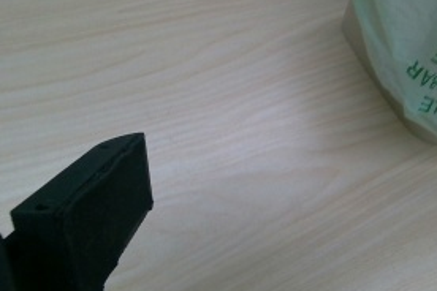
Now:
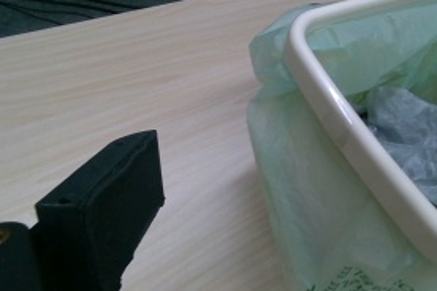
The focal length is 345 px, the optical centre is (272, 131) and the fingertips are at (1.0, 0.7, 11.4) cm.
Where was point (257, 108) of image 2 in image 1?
out of view
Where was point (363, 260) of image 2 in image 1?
out of view
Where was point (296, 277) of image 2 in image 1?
[397, 61]
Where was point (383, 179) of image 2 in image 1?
out of view
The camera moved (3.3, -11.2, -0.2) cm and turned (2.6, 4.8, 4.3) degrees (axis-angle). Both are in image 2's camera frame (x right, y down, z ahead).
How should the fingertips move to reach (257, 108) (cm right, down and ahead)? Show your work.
Same point in image 1: out of view, so can't triangulate
Estimated depth ≈ 21.1 cm
Right of the camera = (x - centre x) × depth / focal length = (257 - 272) × 21.1 / 345 = -0.9 cm
Down from the camera = (y - centre y) × depth / focal length = (108 - 131) × 21.1 / 345 = -1.4 cm
Offset = (right, down, depth) - fingertips = (-0.9, -1.4, 21.1) - (1.0, 0.7, 11.4) = (-1.9, -2.1, 9.7) cm
Would closing now pinch that exact spot? no
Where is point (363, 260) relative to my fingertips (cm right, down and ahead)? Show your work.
Same point in image 1: out of view, so can't triangulate
Estimated depth ≈ 15.7 cm
Right of the camera = (x - centre x) × depth / focal length = (363 - 272) × 15.7 / 345 = 4.1 cm
Down from the camera = (y - centre y) × depth / focal length = (260 - 131) × 15.7 / 345 = 5.9 cm
Offset = (right, down, depth) - fingertips = (4.1, 5.9, 15.7) - (1.0, 0.7, 11.4) = (3.1, 5.2, 4.3) cm
Would closing now pinch that exact spot? no
